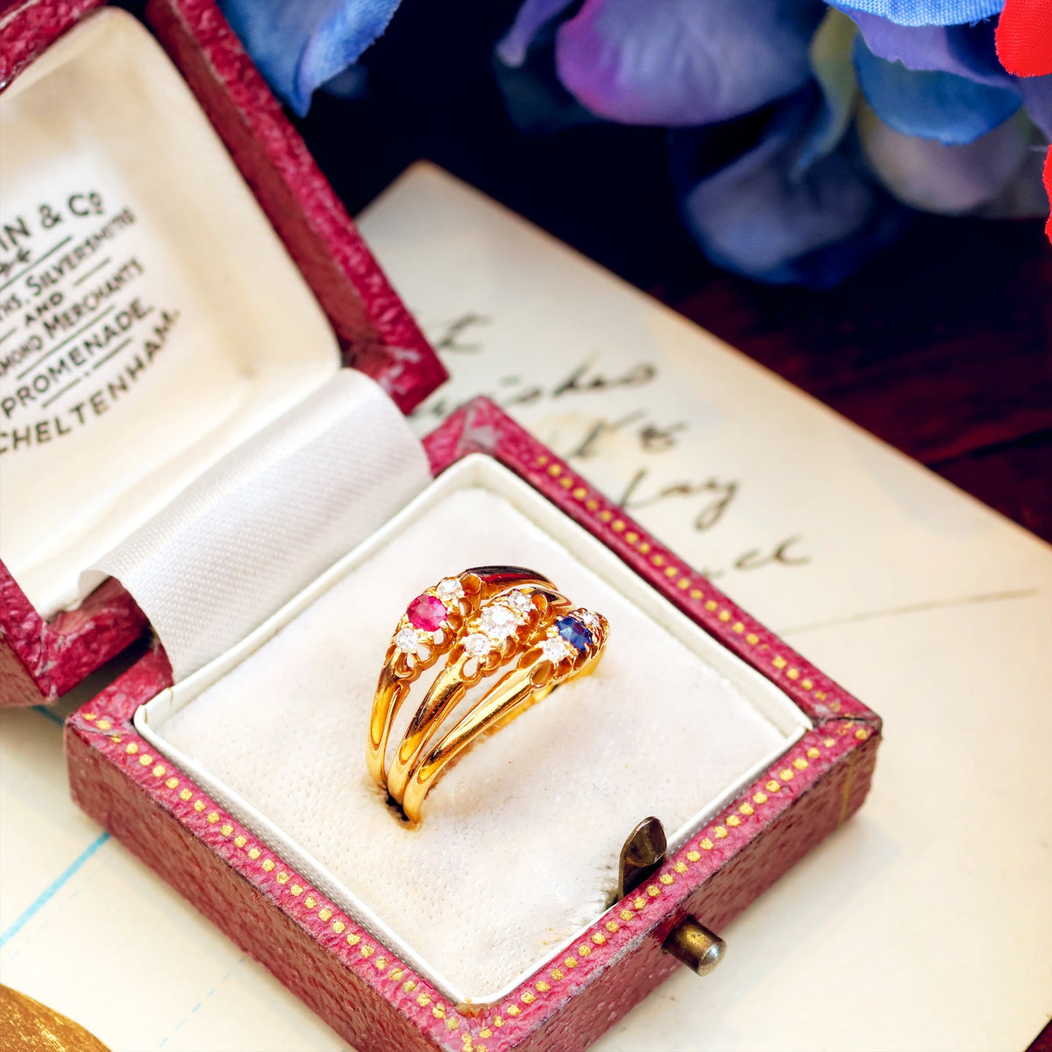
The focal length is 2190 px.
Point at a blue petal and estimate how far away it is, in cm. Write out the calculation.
Pixel: (784, 206)
Edge pixels: (674, 174), (895, 236)
Span in the image = √((895 - 674)² + (236 - 174)²) = 230 px
Physical span ≈ 2.1 cm
Distance from the camera = focal length × physical span / span in the image = 2190 × 2.1 / 230 = 20.0 cm
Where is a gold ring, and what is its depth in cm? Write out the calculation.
Pixel: (472, 654)
Edge pixels: (369, 770), (557, 589)
Span in the image = √((557 - 369)² + (770 - 589)²) = 261 px
Physical span ≈ 1.9 cm
Distance from the camera = focal length × physical span / span in the image = 2190 × 1.9 / 261 = 15.9 cm
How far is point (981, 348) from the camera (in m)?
0.205
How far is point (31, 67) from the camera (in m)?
0.170
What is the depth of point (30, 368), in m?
0.177
